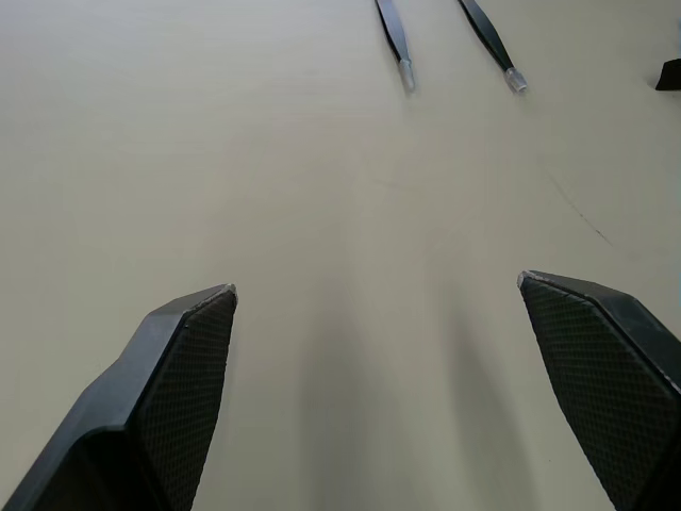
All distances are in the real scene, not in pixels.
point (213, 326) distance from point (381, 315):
0.061 meters
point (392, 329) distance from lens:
0.131 meters
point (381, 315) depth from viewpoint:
0.133 meters
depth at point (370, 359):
0.125 meters
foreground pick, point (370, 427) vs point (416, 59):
point (370, 427)
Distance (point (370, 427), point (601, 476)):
0.058 meters
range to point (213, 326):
0.086 meters
